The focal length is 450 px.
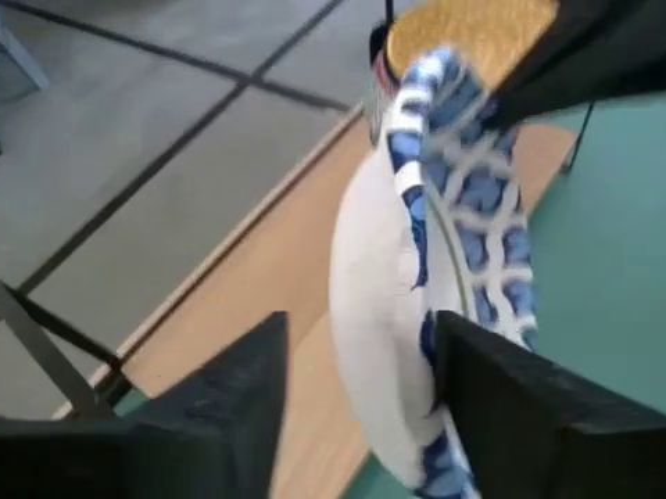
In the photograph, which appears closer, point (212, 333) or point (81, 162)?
point (212, 333)

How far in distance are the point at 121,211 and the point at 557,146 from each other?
1793mm

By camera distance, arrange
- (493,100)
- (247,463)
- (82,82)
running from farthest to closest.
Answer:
1. (82,82)
2. (493,100)
3. (247,463)

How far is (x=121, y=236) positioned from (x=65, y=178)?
1.860 feet

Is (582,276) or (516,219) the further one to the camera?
(582,276)

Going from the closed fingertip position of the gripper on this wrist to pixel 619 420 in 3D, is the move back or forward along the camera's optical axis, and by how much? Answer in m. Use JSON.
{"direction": "back", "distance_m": 0.051}

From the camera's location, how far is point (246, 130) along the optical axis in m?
2.031

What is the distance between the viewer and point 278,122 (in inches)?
79.81

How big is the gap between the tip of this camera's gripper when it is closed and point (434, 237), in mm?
124

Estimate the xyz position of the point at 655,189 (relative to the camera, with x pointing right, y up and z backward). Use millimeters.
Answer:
(317, 59, -448)

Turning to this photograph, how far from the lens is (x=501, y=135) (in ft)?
0.685

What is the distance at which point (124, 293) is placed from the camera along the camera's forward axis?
62.72 inches

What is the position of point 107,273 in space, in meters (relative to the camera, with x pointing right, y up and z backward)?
(-0.851, -0.091, -1.665)

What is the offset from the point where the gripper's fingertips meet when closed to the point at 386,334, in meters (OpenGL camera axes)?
(0.006, -0.001, -0.002)

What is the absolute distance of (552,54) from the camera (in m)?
0.183

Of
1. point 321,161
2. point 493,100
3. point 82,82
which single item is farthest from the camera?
point 82,82

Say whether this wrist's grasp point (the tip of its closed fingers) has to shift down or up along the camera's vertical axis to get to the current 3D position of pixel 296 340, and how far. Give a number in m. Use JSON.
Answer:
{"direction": "down", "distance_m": 0.052}

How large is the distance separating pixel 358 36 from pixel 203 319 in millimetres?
2304

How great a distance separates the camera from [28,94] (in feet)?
8.466

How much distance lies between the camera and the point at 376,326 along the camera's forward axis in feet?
0.375

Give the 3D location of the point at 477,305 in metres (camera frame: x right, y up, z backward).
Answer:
(0.077, -0.030, -0.240)

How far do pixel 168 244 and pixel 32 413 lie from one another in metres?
0.706

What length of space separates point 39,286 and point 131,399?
1.613 m

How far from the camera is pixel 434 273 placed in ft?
0.723

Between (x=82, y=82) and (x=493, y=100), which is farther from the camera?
(x=82, y=82)

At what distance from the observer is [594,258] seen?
41.3 cm

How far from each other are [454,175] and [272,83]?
218.0 centimetres
